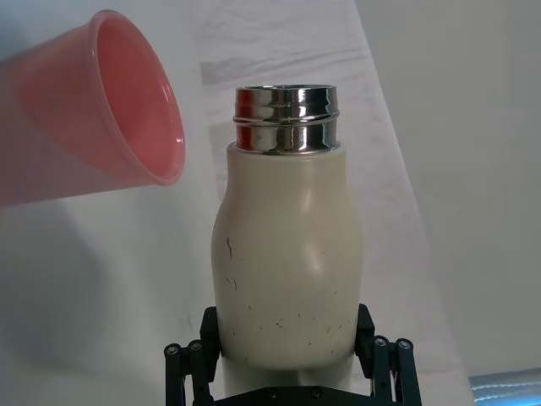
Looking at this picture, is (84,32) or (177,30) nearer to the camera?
(84,32)

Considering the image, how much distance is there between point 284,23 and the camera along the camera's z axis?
645 millimetres

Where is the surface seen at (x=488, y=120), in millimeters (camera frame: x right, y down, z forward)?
(400, -164, 614)

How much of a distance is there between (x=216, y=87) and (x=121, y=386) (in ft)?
1.795

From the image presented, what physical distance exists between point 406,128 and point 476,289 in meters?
0.345

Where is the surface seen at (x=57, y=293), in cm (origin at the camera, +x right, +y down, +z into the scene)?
(-11.2, 4.4, 17.0)

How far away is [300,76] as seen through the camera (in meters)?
0.614

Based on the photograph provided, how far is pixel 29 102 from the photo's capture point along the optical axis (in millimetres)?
107

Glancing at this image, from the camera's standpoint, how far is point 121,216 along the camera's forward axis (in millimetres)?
244

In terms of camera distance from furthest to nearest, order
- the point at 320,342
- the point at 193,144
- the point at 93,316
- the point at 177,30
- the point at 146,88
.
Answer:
1. the point at 177,30
2. the point at 193,144
3. the point at 93,316
4. the point at 146,88
5. the point at 320,342

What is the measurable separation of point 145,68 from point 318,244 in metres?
0.111

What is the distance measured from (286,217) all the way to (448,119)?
0.622 meters

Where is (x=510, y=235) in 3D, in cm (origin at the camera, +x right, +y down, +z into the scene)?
(45.0, 5.2, 62.5)

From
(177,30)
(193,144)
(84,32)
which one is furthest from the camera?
(177,30)

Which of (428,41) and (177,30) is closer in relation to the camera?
(177,30)

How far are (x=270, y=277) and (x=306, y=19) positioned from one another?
653 millimetres

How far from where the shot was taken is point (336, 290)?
0.128 meters

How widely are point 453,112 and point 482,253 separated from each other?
27.4 centimetres

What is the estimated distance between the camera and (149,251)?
271 millimetres

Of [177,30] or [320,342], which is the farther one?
[177,30]

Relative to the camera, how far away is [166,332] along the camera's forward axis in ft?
0.874

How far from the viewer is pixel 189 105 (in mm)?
473

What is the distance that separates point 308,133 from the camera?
0.114m
